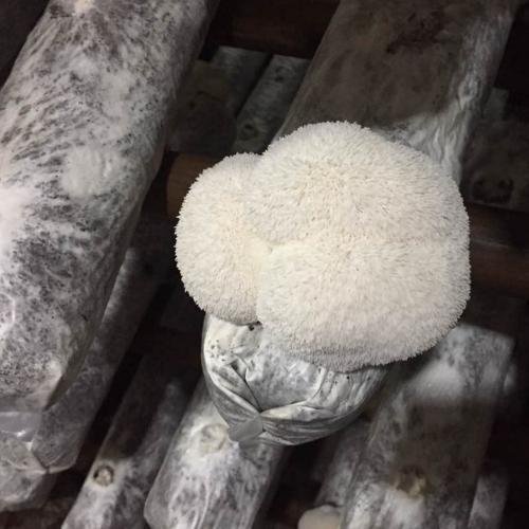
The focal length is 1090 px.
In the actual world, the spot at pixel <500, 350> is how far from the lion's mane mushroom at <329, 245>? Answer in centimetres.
28.9 cm
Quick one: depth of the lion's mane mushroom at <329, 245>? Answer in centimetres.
60.3 cm
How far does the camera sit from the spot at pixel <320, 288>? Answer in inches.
23.6 in
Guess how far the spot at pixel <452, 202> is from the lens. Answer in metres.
0.632 m
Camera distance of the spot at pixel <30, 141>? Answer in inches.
26.4 in
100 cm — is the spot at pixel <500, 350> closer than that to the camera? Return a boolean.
true
